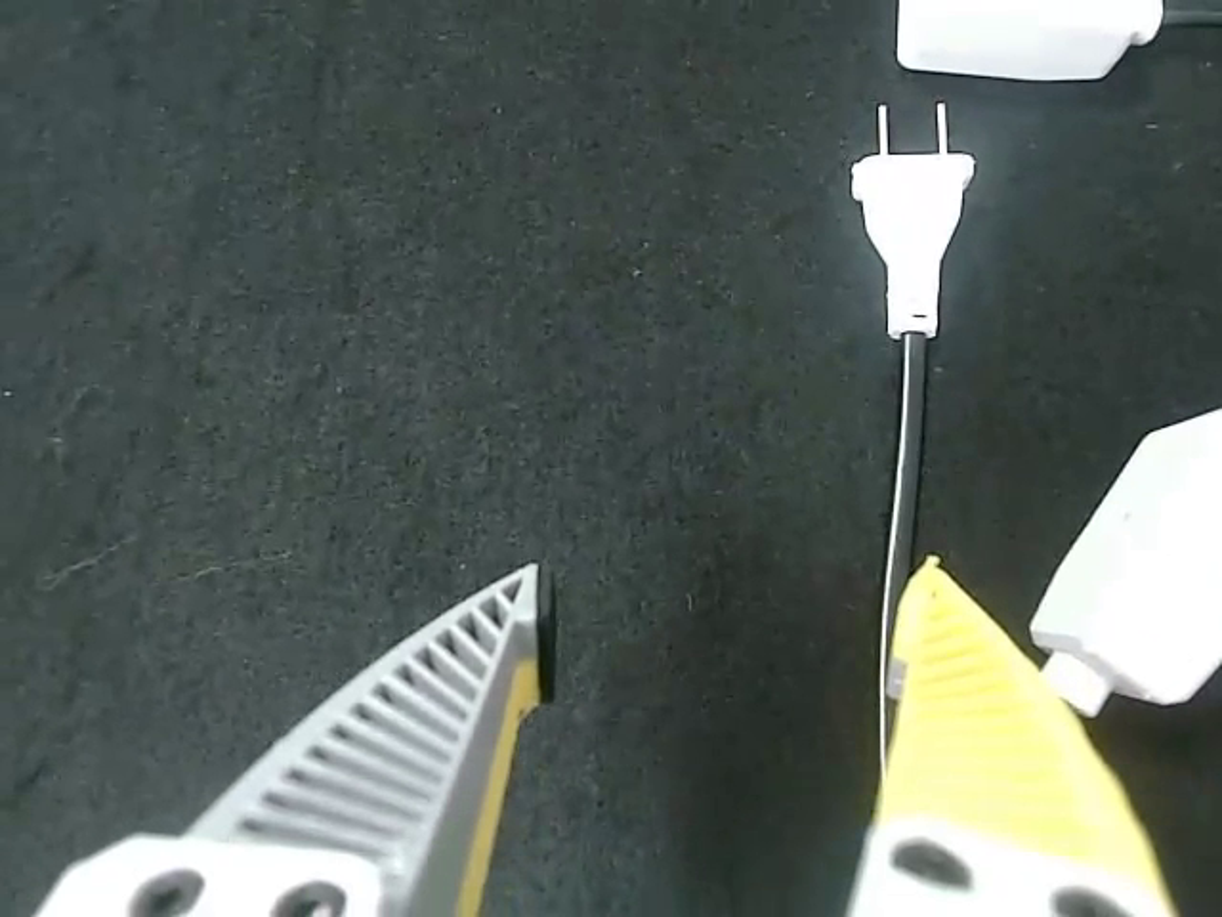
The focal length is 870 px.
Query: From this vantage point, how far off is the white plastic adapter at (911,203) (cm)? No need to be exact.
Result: about 19 cm
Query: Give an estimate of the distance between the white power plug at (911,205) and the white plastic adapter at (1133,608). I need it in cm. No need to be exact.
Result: about 9 cm
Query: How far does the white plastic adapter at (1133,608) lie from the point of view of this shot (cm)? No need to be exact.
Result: about 14 cm
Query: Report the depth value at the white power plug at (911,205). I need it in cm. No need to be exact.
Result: about 19 cm
